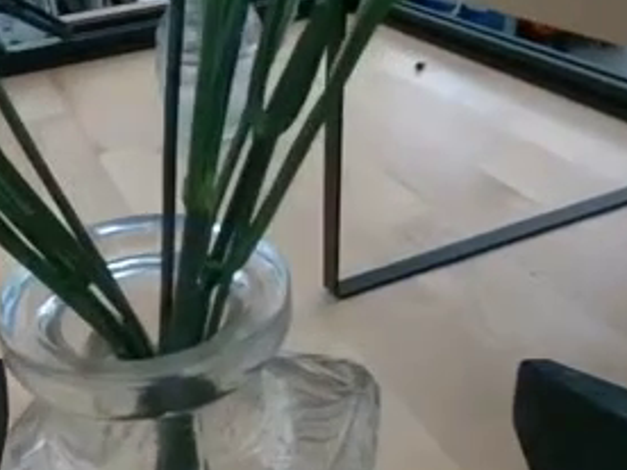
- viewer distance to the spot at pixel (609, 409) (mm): 92
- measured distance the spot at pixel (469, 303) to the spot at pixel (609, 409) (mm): 233
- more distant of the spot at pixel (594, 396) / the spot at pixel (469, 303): spot at pixel (469, 303)
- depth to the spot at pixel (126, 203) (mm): 403
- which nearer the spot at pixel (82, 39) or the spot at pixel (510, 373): spot at pixel (510, 373)
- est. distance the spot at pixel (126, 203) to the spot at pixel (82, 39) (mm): 286
